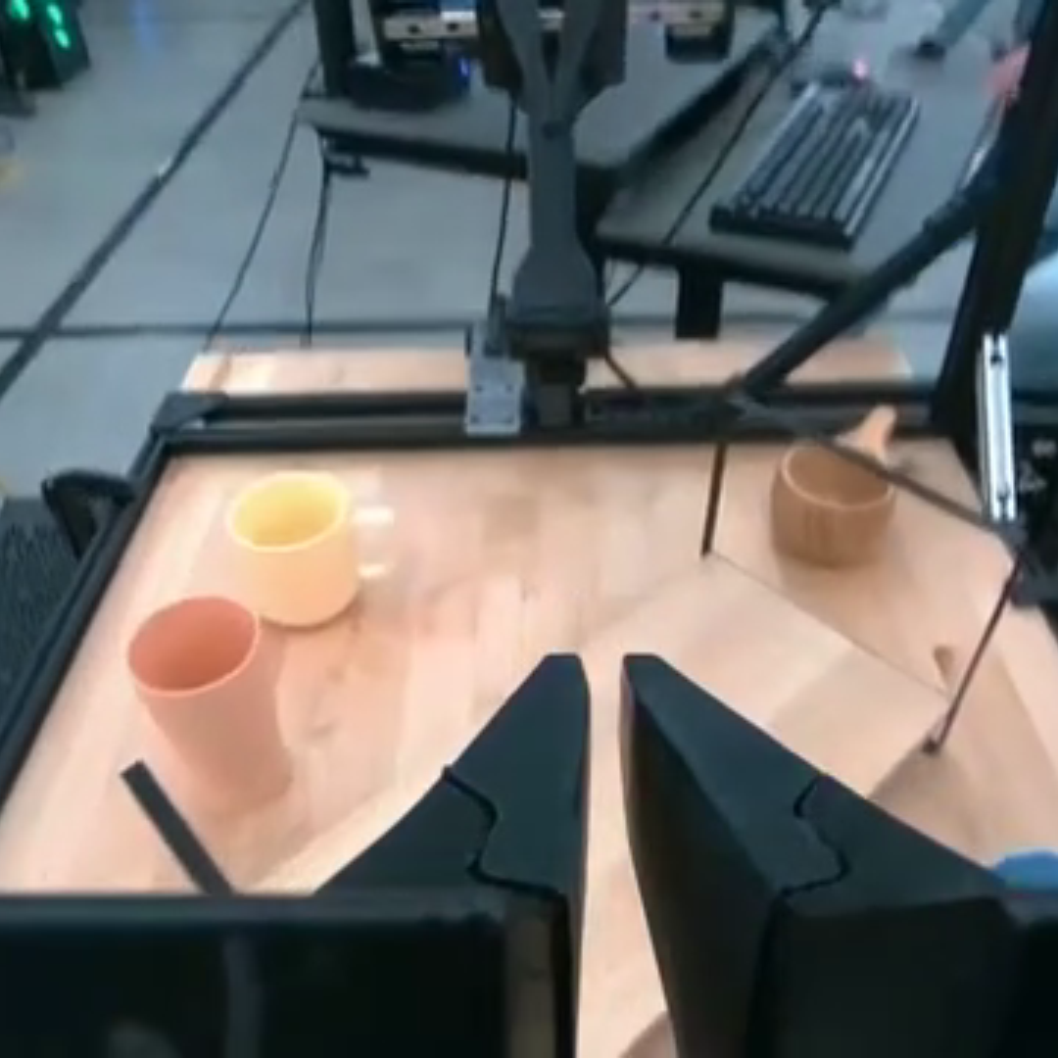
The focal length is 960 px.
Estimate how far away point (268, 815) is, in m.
0.593
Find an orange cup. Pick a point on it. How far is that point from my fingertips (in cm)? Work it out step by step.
Where the fingertips would meet: at (607, 704), depth ≈ 11.0 cm
Orange cup: at (201, 650), depth ≈ 56.6 cm
Ahead = object depth - fingertip depth = 56.6 - 11.0 = 45.6 cm
Right of the fingertips ≈ -19.9 cm
Down from the fingertips ≈ 4.8 cm
Distance = sqrt(ahead^2 + right^2 + down^2) = sqrt(45.6^2 + (-19.9)^2 + 4.8^2) = 50.0 cm
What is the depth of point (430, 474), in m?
0.853
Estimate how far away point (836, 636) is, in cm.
63.3
